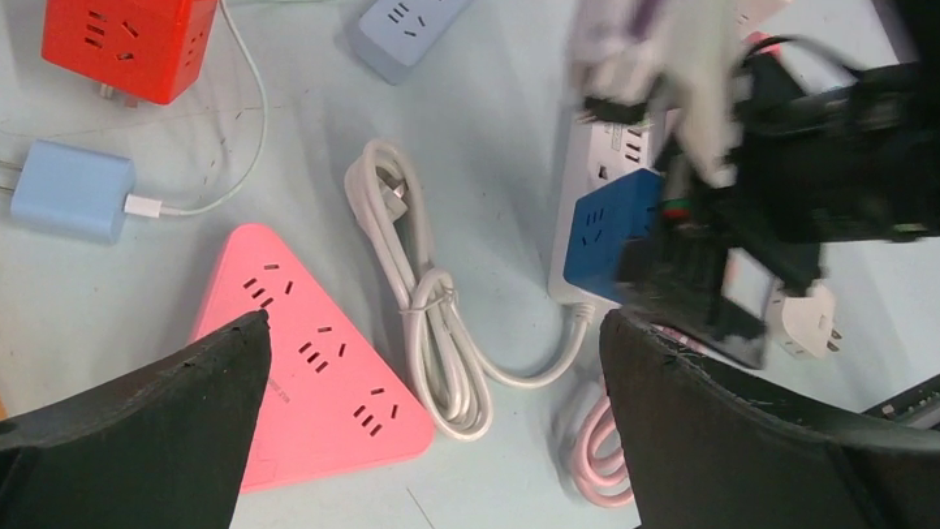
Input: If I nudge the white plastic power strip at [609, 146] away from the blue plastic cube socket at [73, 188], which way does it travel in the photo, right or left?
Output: right
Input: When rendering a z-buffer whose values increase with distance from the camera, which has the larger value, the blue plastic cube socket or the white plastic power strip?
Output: the white plastic power strip
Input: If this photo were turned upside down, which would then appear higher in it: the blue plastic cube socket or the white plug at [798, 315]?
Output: the white plug
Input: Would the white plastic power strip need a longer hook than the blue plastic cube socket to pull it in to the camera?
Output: yes
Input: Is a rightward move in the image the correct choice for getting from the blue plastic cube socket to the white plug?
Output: yes
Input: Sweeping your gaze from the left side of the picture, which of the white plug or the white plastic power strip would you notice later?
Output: the white plug
